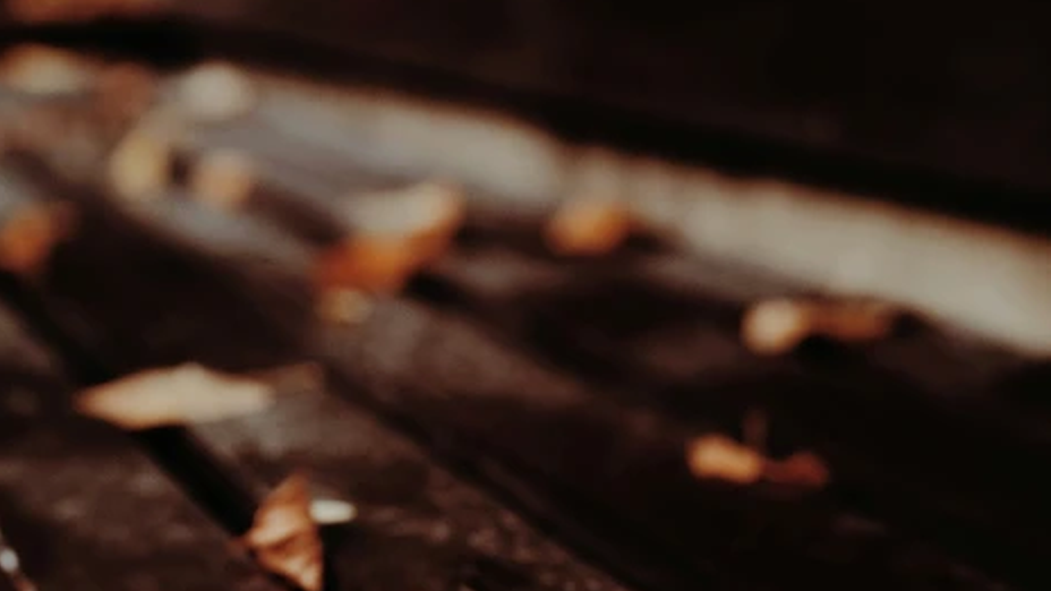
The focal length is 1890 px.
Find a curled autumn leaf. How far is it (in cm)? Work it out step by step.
Position in the image: (180, 397)
Edge pixels: (75, 404), (300, 379)
Span in pixels = sqrt((300 - 75)^2 + (404 - 379)^2) = 226 px
True span ≈ 7.3 cm
Depth = focal length * true span / span in pixels = 1890 * 7.3 / 226 = 61.0 cm
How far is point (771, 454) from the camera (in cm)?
57.0
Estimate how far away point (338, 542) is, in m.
0.51
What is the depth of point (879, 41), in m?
0.74
